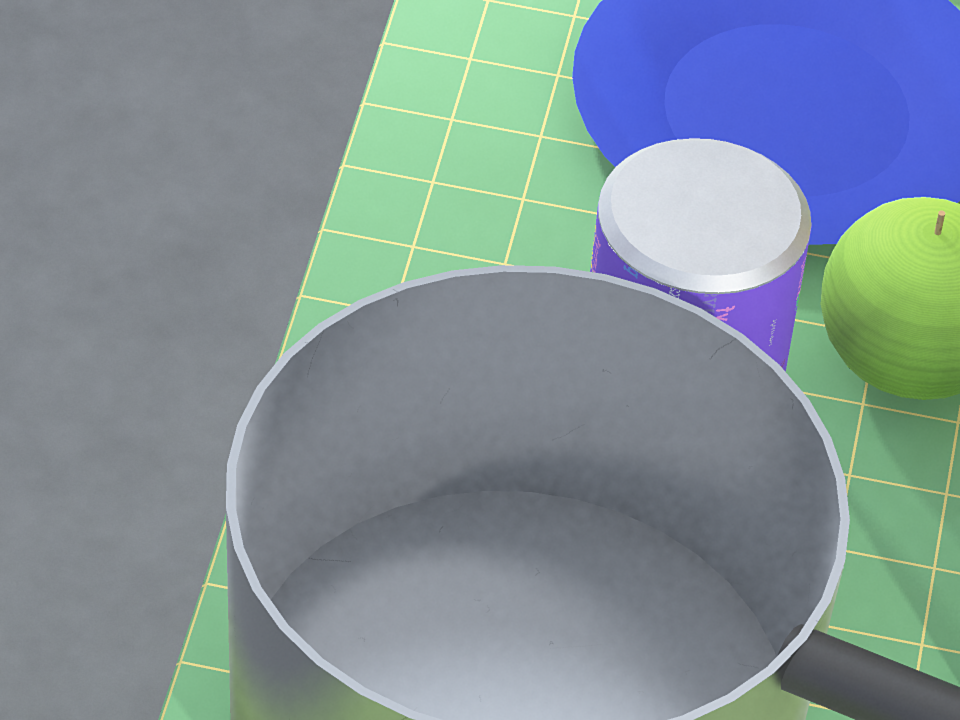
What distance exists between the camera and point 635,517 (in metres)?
1.382

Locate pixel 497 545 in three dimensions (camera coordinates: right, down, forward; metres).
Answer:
(0.006, 0.065, 1.370)

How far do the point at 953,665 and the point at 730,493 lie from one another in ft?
0.328

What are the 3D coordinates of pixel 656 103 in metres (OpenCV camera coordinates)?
(0.069, -0.101, 1.523)

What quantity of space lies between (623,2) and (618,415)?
0.837ft

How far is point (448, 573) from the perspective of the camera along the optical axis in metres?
1.360

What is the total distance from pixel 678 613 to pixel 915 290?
14.5cm

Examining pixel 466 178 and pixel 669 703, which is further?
pixel 466 178

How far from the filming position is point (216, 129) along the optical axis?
2.778 m

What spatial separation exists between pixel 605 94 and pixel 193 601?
40.80 inches

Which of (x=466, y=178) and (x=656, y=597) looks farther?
(x=466, y=178)

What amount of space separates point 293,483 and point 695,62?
0.310 metres

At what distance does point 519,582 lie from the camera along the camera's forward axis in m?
1.360

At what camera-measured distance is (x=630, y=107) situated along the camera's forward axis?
1.513m

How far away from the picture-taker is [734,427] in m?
1.318

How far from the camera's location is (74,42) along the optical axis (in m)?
2.829

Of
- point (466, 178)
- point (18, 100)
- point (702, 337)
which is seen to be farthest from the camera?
point (18, 100)

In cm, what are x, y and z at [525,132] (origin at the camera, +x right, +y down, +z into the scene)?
(1.8, -8.9, 151.6)

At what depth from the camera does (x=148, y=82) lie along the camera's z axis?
2.806 metres

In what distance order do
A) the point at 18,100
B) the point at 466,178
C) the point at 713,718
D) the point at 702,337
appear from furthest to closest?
the point at 18,100, the point at 466,178, the point at 702,337, the point at 713,718

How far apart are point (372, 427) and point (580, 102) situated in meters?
0.220

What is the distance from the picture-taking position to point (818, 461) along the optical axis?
1.272 meters

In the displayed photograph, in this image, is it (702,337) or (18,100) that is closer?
(702,337)
